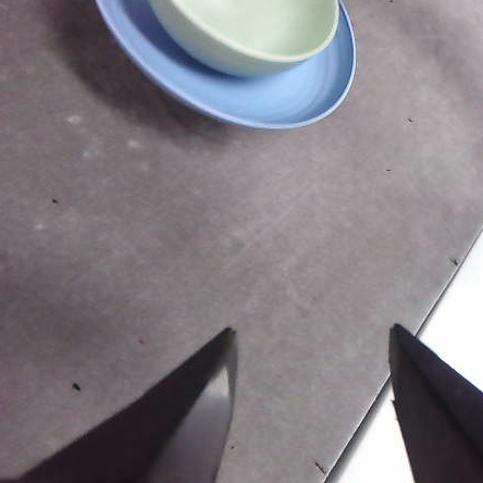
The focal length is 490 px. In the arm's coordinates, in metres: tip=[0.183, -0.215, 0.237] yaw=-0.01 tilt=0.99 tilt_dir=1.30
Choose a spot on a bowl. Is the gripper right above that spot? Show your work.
Bowl: at (249, 17)
Where the gripper would land: (187, 464)
Error right in the image ≈ 0.000 m
Error up in the image ≈ 0.348 m
Image right, in the arm's axes = (cos(yaw), sin(yaw)) = (cos(-0.01), sin(-0.01)) = (1.000, -0.010)
Image up, in the arm's axes = (-sin(yaw), cos(yaw)) = (0.010, 1.000)
Move = error right · image right + error up · image up = 0.000 · (1.000, -0.010) + 0.348 · (0.010, 1.000) = (0.003, 0.348) m
Target = tip + move = (0.183, -0.215) + (0.003, 0.348) = (0.186, 0.133) m
Distance to move = √(0.003² + 0.348²) = 0.348 m
Lined up (within 0.02 m)? 0.348 ≥ 0.02, so no
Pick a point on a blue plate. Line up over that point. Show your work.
Blue plate: at (296, 97)
Where the gripper would land: (187, 464)
Error right in the image ≈ 0.048 m
Error up in the image ≈ 0.281 m
Image right, in the arm's axes = (cos(yaw), sin(yaw)) = (cos(-0.01), sin(-0.01)) = (1.000, -0.010)
Image up, in the arm's axes = (-sin(yaw), cos(yaw)) = (0.010, 1.000)
Move = error right · image right + error up · image up = 0.048 · (1.000, -0.010) + 0.281 · (0.010, 1.000) = (0.051, 0.281) m
Target = tip + move = (0.183, -0.215) + (0.051, 0.281) = (0.234, 0.066) m
Distance to move = √(0.051² + 0.281²) = 0.286 m
Lined up before moving (within 0.02 m)? 0.286 ≥ 0.02, so no
